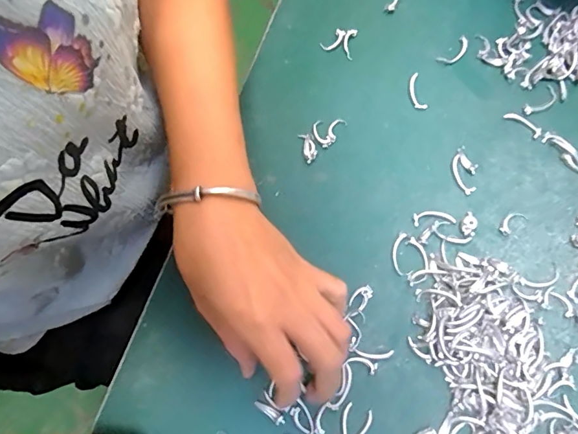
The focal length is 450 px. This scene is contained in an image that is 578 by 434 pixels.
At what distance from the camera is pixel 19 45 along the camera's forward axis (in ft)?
0.612

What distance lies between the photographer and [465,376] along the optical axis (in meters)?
0.293

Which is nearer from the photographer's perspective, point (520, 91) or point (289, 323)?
point (289, 323)

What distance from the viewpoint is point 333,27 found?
1.209 ft

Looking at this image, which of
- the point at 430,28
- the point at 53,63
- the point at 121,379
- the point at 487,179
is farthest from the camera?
the point at 430,28

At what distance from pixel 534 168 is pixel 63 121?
0.318m

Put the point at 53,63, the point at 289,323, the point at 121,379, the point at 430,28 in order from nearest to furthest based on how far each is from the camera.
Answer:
the point at 53,63 < the point at 289,323 < the point at 121,379 < the point at 430,28

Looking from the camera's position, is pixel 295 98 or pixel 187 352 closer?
pixel 187 352

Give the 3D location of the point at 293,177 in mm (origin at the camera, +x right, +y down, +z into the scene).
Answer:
(3, -29, 331)

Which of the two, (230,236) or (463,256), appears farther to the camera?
(463,256)

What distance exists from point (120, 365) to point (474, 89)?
1.084 feet

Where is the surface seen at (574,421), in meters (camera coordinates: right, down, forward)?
(0.181, 0.130, 0.285)

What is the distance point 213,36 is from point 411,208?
183 millimetres

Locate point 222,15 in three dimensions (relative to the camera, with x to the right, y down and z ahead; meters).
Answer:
(-0.046, -0.141, 0.314)

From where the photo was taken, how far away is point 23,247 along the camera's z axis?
23.8 cm

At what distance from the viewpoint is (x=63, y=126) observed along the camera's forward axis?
0.219 metres

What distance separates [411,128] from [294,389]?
213mm

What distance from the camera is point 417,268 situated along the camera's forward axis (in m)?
0.315

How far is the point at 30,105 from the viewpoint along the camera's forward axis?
19.9 cm

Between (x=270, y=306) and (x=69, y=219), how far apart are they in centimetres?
12.5

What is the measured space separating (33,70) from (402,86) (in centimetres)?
26.0

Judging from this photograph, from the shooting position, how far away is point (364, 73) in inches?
14.08

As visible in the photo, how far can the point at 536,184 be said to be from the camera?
33.8cm
